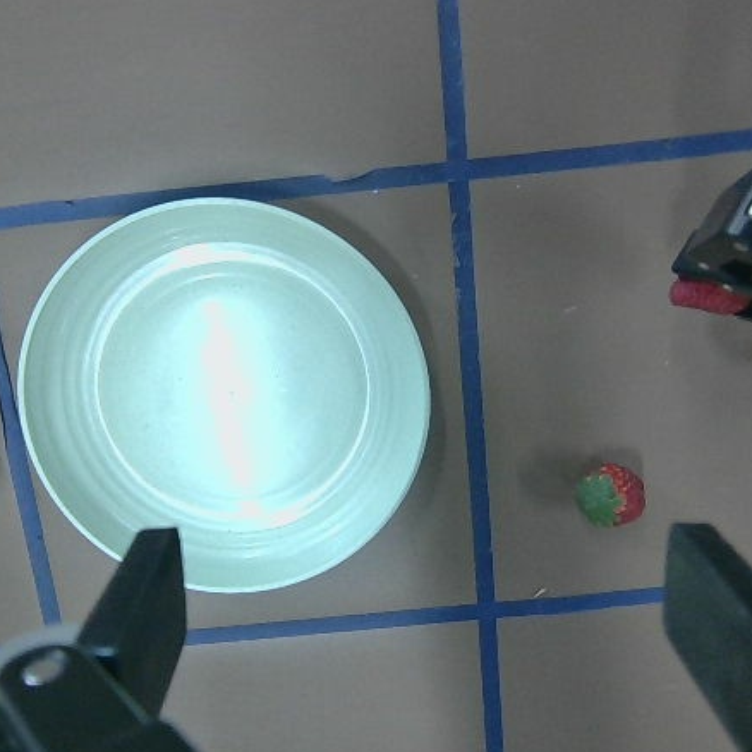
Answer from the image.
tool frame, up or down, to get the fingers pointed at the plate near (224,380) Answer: It's down.
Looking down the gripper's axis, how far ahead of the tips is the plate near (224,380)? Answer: About 243 millimeters along the axis.
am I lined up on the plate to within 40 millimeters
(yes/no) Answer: No.
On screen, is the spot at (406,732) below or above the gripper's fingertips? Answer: The spot at (406,732) appears below the gripper's fingertips in the picture.
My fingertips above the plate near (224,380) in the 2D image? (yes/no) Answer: No.
